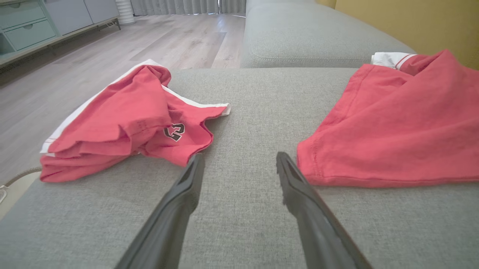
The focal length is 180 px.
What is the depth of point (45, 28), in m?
1.459
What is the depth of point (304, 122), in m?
0.220
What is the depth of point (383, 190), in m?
0.153
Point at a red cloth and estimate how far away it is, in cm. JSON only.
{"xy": [137, 118], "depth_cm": 14.6}
